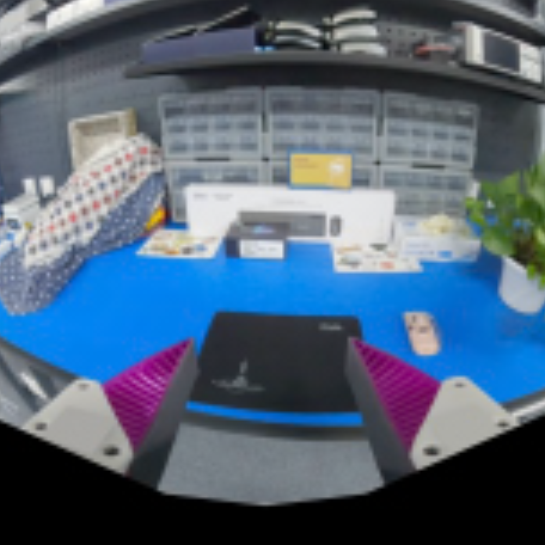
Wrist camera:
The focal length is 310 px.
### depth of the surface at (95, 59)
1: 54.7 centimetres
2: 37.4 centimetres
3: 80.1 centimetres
3: 80.1 centimetres

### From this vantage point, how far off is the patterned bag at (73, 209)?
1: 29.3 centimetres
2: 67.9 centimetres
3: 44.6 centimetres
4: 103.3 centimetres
2: 67.9 centimetres

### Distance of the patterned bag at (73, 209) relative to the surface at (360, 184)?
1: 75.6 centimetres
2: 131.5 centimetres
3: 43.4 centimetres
1: 75.6 centimetres

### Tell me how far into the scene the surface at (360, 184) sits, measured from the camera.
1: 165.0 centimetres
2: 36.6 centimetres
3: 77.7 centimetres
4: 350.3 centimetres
3: 77.7 centimetres

